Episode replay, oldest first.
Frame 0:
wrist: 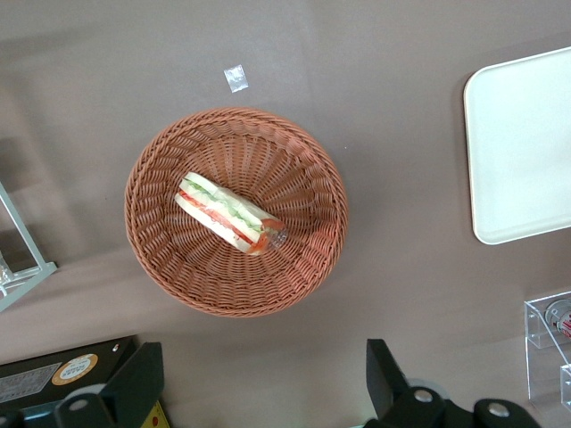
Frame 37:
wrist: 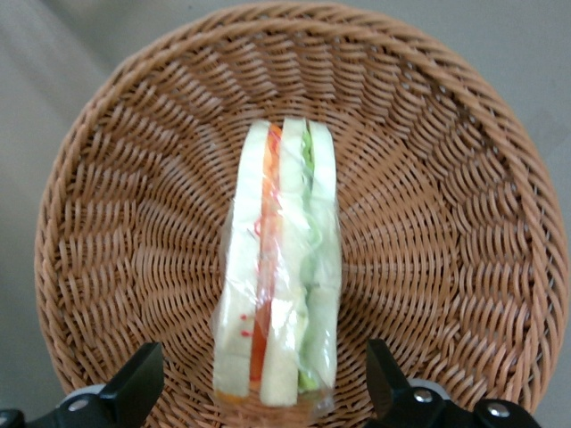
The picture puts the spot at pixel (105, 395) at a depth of 4.3 in.
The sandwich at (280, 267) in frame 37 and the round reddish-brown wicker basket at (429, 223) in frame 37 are 4.7 in apart.
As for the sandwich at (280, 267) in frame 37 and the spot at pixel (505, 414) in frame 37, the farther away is the sandwich at (280, 267) in frame 37.
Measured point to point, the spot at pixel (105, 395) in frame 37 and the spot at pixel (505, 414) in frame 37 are 4.6 in apart.
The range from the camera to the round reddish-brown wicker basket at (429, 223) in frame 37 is 8.3 in.
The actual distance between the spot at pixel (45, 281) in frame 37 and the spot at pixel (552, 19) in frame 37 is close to 13.3 in.
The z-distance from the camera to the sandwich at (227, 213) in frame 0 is 16.1 in.
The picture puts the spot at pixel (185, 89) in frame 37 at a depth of 8.0 in.
